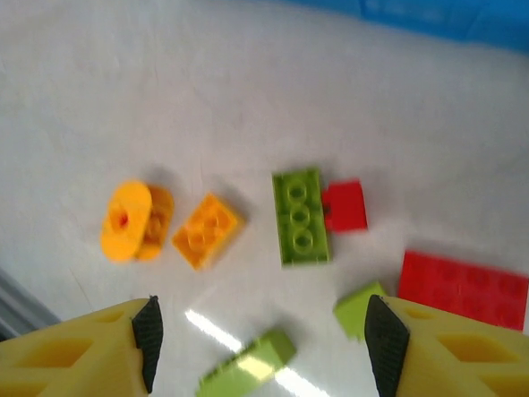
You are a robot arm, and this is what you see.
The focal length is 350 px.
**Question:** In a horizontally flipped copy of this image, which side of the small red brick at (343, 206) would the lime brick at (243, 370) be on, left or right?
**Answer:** Right

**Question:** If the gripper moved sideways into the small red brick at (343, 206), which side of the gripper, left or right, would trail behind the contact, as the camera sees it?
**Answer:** Left

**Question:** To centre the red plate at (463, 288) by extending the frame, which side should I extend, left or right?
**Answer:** Right

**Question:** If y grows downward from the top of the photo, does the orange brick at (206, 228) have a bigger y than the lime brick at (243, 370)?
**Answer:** No

